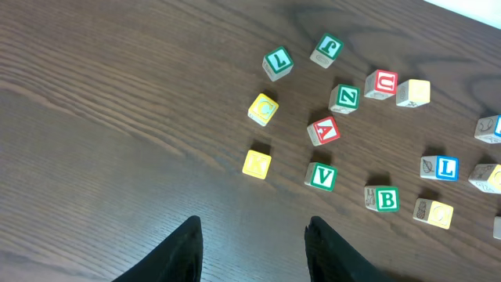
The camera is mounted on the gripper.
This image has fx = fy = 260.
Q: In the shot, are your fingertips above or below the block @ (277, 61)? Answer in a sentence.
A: In the shot, the fingertips are below the block @ (277, 61).
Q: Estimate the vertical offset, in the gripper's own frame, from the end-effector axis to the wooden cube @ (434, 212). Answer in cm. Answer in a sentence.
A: In gripper coordinates, the vertical correction needed to align with the wooden cube @ (434, 212) is 15.4 cm down.
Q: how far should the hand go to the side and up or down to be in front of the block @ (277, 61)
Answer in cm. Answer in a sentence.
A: Move 3.3 cm right and 1.9 cm up to align with the block @ (277, 61).
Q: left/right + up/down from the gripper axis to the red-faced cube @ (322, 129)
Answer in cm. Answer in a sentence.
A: The sideways and vertical offset from the gripper's axis to the red-faced cube @ (322, 129) is 9.1 cm right and 5.9 cm down.
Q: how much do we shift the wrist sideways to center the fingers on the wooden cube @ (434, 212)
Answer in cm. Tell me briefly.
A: Looks like 23.5 cm right.
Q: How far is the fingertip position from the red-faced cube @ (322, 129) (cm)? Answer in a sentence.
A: I estimate 25.6 cm.
